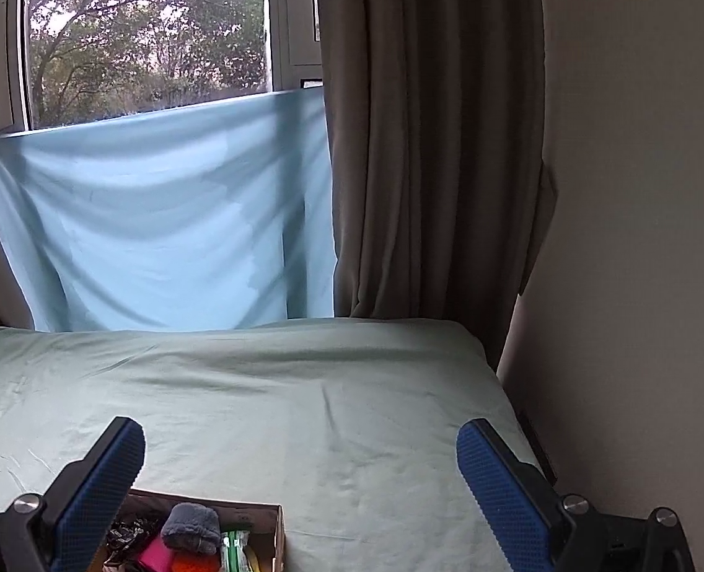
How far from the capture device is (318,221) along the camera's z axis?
110.6cm

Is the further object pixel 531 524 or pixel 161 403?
pixel 161 403

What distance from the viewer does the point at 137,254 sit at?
1042 millimetres

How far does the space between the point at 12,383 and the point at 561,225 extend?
1.48 m

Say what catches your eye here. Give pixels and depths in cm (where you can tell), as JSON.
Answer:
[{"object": "wall", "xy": [657, 202]}, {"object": "brown cardboard box", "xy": [277, 550], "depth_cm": 40.7}, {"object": "orange fuzzy ball", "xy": [193, 569], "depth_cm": 37.4}, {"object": "green packet", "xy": [237, 557], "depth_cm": 41.2}]

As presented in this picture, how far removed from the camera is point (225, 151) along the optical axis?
3.154 feet

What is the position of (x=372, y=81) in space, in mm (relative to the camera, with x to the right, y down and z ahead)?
(56, -438, 735)

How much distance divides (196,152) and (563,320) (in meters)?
1.04

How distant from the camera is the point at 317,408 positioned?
75.1 centimetres

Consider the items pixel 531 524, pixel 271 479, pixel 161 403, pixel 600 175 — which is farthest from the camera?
pixel 161 403

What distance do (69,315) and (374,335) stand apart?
110.5 centimetres

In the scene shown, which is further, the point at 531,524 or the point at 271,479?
the point at 271,479

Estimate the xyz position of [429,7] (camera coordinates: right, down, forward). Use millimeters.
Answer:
(205, -647, 698)

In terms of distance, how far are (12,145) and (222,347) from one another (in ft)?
3.24

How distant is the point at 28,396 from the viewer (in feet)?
2.21

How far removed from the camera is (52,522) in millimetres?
52

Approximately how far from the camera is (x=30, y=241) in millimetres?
963

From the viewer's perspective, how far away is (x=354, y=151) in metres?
0.81
